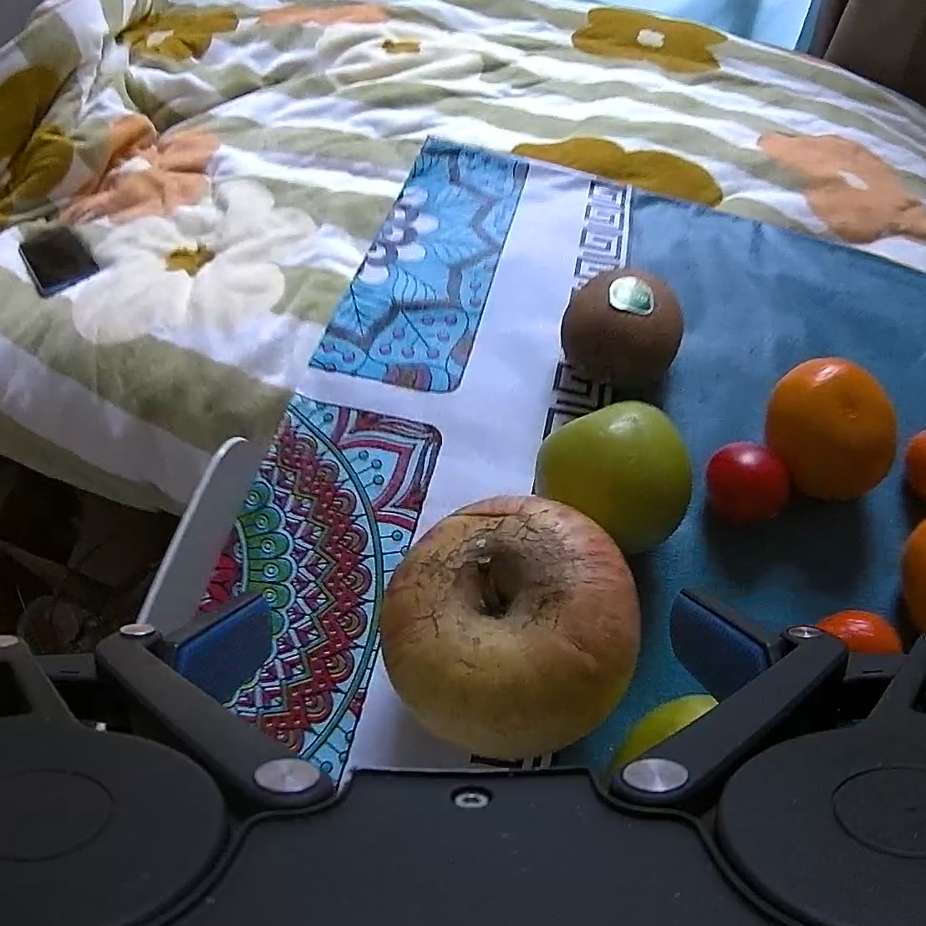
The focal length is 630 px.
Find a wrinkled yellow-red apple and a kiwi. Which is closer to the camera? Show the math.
Wrinkled yellow-red apple: at (510, 624), depth: about 15.1 cm
Kiwi: at (621, 328), depth: about 23.8 cm
Comparison: 15.1 < 23.8
Closer: wrinkled yellow-red apple
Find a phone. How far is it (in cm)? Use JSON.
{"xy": [58, 258], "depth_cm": 59.8}
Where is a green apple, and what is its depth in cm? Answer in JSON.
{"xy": [614, 474], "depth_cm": 19.2}
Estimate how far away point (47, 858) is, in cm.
4.0
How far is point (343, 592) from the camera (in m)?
0.21
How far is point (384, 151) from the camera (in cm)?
71.7
